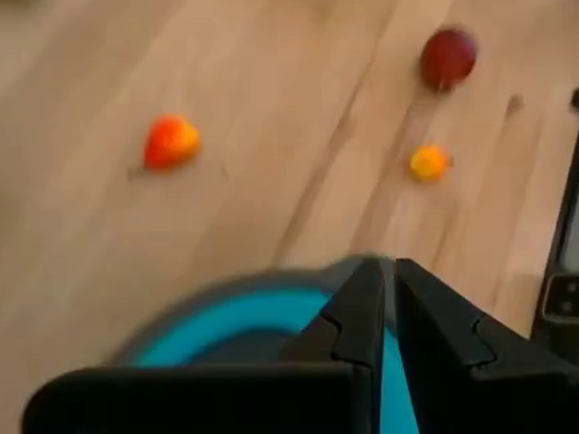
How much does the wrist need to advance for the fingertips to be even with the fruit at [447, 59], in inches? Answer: It's 10.8 inches.
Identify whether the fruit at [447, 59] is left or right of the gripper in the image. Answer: Right, that's it.
